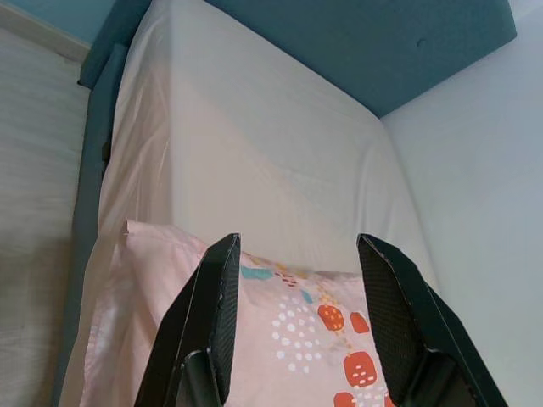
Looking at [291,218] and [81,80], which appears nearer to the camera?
[291,218]

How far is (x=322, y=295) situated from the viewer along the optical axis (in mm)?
387

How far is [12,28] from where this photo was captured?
849 mm

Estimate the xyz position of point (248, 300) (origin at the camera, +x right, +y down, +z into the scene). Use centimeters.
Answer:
(-2.5, 9.0, 31.1)

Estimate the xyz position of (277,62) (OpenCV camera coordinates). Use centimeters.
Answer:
(0.3, -33.1, 82.0)

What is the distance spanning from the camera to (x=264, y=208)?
1.874ft

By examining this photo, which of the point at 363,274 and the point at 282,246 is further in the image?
the point at 282,246

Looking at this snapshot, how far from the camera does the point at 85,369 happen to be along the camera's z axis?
0.35m

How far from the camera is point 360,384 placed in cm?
33.0

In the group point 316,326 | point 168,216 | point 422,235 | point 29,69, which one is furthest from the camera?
point 422,235

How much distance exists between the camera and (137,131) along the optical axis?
0.56 metres

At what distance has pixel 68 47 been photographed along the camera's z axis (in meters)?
0.93

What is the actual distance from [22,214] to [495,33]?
1.31m

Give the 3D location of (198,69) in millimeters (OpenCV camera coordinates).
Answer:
(-138, -234, 607)

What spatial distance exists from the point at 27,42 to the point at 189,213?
784mm

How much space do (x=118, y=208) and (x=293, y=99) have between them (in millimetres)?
461

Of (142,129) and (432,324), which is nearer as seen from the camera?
(432,324)

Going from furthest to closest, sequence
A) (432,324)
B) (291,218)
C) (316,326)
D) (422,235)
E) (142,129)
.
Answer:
(422,235)
(291,218)
(142,129)
(316,326)
(432,324)

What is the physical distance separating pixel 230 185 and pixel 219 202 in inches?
1.68

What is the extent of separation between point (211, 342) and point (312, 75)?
36.63 inches

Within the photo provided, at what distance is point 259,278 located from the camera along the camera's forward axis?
358 millimetres

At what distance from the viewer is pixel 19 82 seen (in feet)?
2.70

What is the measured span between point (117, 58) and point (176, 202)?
1.617 ft
